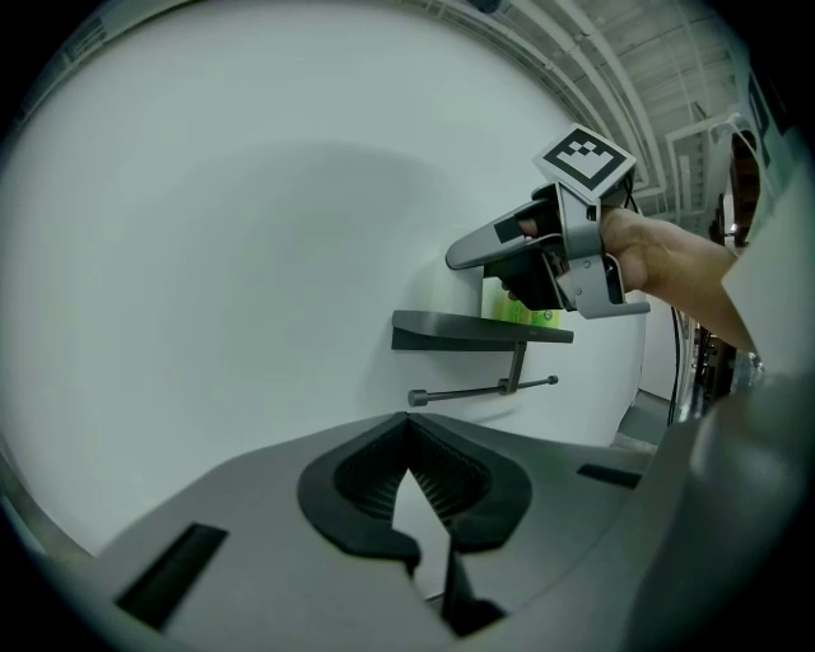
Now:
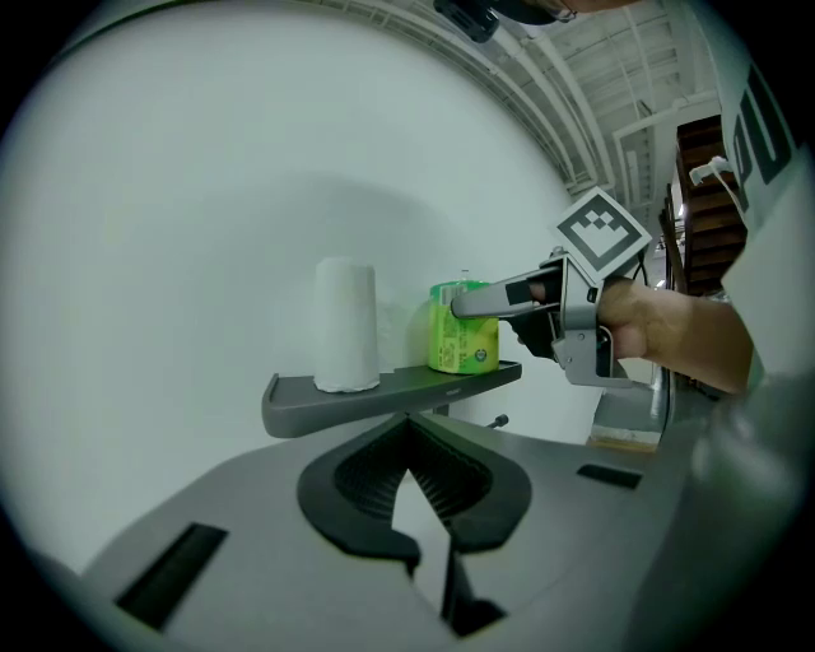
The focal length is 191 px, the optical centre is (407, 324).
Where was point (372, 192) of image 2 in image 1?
[465, 181]
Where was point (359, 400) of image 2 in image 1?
[485, 320]
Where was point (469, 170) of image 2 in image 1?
[533, 167]
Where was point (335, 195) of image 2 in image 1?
[440, 180]
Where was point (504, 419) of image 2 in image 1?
[555, 379]
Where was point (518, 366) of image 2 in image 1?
[572, 332]
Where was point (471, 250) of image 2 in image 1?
hidden
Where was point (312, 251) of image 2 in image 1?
[426, 221]
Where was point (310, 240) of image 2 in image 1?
[424, 212]
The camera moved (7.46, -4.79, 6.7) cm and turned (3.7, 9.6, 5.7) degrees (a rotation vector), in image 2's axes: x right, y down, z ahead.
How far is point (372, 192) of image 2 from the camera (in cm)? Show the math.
Match in image 1: (465, 181)
Lens distortion: too large to triangulate
Depth by eye ≈ 23.2 cm
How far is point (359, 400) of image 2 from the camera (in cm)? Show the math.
Match in image 1: (485, 320)
Lens distortion: small
Without the rotation = (485, 320) rotated by (-3.7, -9.6, -5.7) degrees = (450, 326)
Parallax in x = 450 − 359 = 91 px
Pixels from centre = 450 − 407 = 43 px
Depth = (focal length × move right − pixels from centre × move ahead) / parallax = (191 × 7.46 − 43 × 6.7) / 91 = (1424.86 − 288.1) / 91 = 1136.76 / 91 = 12.5 cm
